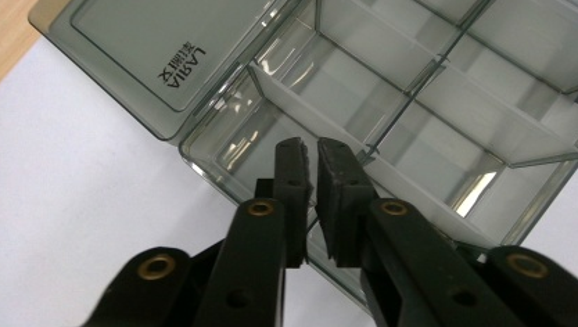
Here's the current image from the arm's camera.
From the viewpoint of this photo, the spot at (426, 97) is 15.2cm away.
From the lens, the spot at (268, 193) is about 9.1cm away.
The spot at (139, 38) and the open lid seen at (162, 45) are 1.7cm apart.
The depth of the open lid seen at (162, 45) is 16.4cm.
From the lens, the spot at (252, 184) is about 16.2cm away.
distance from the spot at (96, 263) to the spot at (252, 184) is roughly 9.7cm
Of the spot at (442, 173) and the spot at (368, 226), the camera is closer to the spot at (368, 226).
